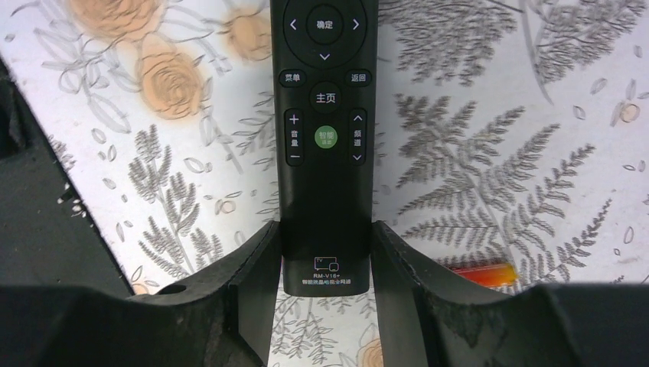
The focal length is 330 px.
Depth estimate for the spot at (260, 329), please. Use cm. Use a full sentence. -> In this image, the depth of the spot at (260, 329) is roughly 10.3cm.
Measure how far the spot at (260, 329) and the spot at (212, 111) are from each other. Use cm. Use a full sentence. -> The vector from the spot at (260, 329) to the spot at (212, 111) has a length of 8.9cm.
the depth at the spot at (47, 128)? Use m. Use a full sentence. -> The z-distance from the camera to the spot at (47, 128) is 0.141m.
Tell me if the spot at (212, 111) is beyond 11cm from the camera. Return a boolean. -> True
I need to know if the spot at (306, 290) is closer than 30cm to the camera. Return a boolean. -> True
